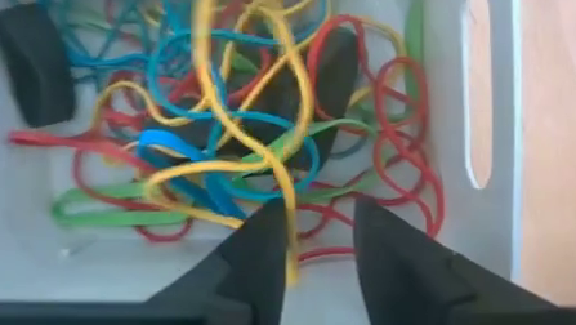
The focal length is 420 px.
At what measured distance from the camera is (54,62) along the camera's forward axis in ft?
0.59

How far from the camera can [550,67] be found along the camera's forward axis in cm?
17.1

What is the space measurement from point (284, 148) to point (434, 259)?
77 mm

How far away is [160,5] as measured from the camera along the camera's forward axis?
0.579ft

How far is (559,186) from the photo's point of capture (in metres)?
0.18

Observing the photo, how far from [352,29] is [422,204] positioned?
7.7cm

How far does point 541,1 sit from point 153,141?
0.16m

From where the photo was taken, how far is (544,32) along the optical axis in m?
0.17

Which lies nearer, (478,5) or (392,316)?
(392,316)

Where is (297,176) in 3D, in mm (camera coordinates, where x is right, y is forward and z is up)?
(3, 153, -5)

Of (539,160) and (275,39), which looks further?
(539,160)

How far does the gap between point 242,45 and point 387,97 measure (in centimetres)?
6.5

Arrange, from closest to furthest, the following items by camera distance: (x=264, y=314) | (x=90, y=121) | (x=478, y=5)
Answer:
(x=264, y=314)
(x=478, y=5)
(x=90, y=121)

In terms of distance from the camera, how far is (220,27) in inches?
6.09

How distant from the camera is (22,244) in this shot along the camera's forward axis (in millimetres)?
176

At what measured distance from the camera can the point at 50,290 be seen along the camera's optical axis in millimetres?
153

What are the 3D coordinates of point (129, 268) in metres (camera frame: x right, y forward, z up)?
(-0.066, 0.175, -0.044)

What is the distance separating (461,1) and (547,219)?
4.23 inches

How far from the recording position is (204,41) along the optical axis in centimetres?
15.0

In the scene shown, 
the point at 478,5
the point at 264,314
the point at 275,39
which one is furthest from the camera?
the point at 478,5

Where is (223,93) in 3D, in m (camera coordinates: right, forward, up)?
(-0.022, 0.142, 0.024)

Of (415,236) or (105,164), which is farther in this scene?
(105,164)

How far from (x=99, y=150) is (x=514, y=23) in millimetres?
172
